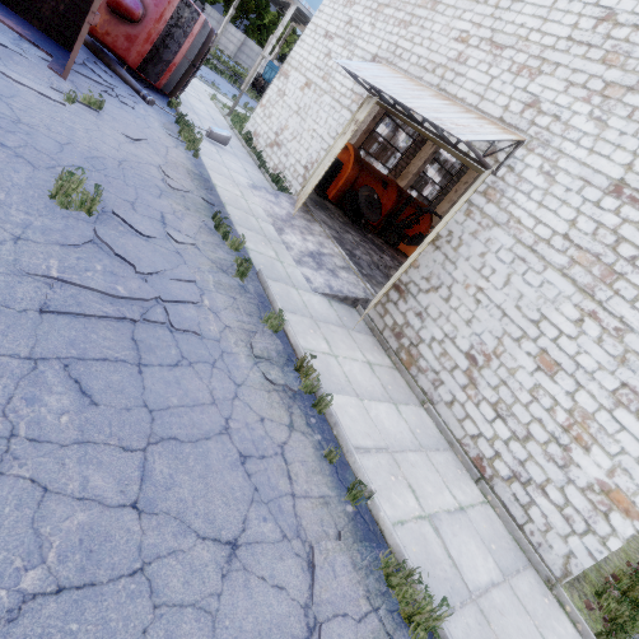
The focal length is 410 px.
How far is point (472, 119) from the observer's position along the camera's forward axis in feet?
28.7

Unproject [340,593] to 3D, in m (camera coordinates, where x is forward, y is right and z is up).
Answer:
(4.07, 0.21, -2.57)

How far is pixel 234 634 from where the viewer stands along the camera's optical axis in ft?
10.7

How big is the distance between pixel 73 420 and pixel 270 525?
6.73ft

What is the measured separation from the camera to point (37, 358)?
390 centimetres

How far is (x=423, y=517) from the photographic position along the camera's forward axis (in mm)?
5721

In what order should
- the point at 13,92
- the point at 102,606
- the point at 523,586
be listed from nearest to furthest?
1. the point at 102,606
2. the point at 523,586
3. the point at 13,92

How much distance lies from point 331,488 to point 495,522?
11.4ft

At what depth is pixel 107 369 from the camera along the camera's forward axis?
4.29m

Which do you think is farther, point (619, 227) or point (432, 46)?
point (432, 46)

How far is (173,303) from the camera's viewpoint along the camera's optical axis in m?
5.78

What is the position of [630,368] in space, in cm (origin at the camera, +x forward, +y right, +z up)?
(642, 499, -76)

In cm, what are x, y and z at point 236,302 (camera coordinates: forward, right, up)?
(686, -138, 32)

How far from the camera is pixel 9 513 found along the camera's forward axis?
2.95 metres

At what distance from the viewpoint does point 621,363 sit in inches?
256

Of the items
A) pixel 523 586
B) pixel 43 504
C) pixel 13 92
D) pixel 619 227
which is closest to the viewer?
pixel 43 504

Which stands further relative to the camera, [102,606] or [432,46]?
[432,46]

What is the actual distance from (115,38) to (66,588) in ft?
48.2

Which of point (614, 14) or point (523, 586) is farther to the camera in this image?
point (614, 14)

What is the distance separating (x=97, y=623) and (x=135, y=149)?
8.94 m

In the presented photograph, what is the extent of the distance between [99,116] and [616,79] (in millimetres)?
10944

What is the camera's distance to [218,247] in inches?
314

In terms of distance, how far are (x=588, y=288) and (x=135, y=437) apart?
7364mm
